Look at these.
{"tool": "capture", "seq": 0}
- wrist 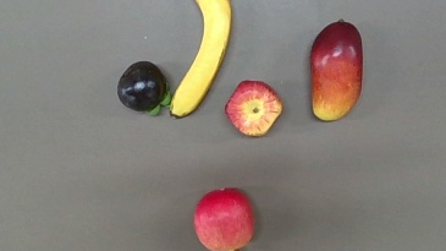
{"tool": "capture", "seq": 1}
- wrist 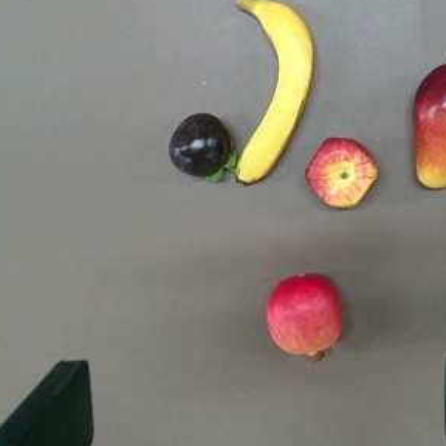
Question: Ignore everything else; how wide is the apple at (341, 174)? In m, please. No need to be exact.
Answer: Best guess: 0.06 meters.

